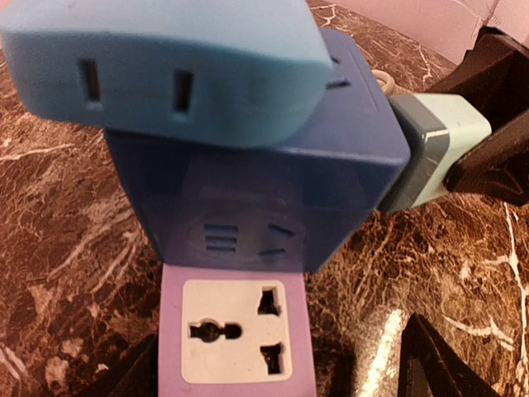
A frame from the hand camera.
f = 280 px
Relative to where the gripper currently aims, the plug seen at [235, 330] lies 0.9 cm left and 1.4 cm up.
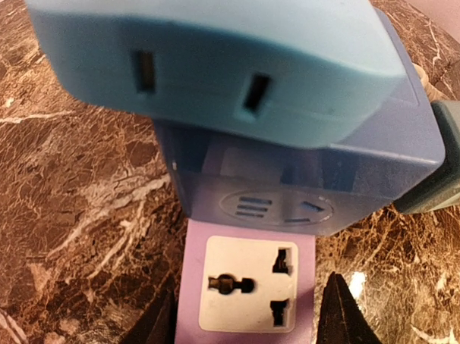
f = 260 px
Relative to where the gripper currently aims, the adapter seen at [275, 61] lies 0.4 cm right and 8.6 cm up.
